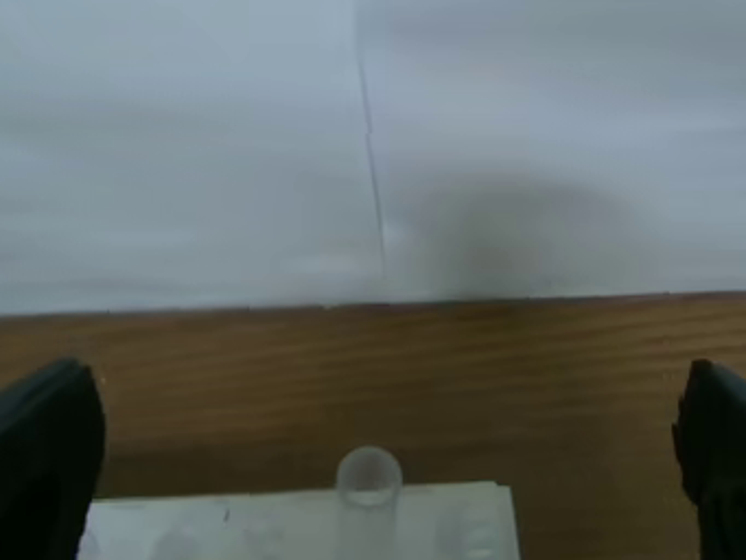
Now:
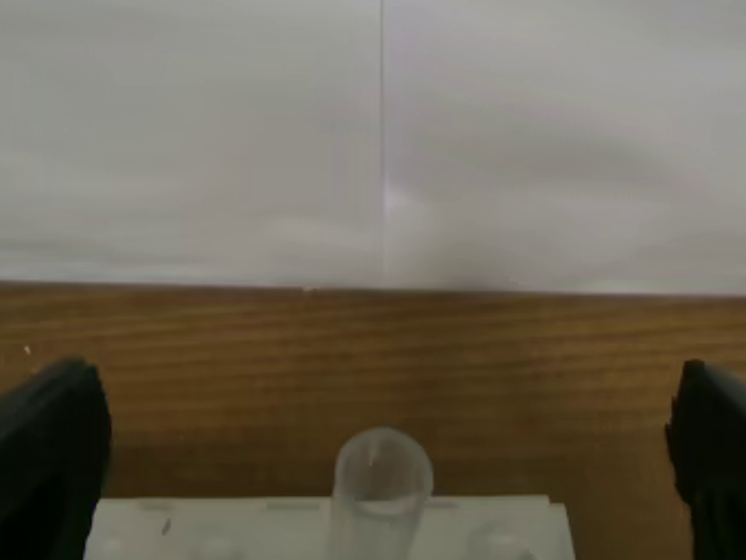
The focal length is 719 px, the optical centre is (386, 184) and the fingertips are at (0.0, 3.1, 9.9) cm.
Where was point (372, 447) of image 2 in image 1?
[361, 459]
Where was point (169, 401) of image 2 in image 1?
[218, 408]
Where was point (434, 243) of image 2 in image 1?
[433, 265]
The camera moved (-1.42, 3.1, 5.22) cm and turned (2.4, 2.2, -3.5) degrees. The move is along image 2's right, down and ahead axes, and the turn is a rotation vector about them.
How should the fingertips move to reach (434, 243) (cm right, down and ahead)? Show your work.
Same point in image 1: (433, 265)
Lens distortion: small
Corrected for the turn = (433, 265) rotated by (-2.4, -2.2, 3.5) degrees = (400, 297)
Disparity in y = 297 - 243 = 54 px
Pixels from centre = 297 - 184 = 113 px
Depth = (focal length × move down - pixels from centre × move ahead) / disparity = (719 × 3.1 - 113 × 5.22) / 54 = (2228.9 - 589.86) / 54 = 1639.04 / 54 = 30.4 cm
Right of the camera = (x - centre x) × depth / focal length = (434 - 386) × 30.4 / 719 = 2.0 cm
Down from the camera = (y - centre y) × depth / focal length = (243 - 184) × 30.4 / 719 = 2.5 cm
From the fingertips = (right, down, depth) - fingertips = (2.0, 2.5, 30.4) - (0.0, 3.1, 9.9) = (2.0, -0.6, 20.5) cm
Between the fingers? no
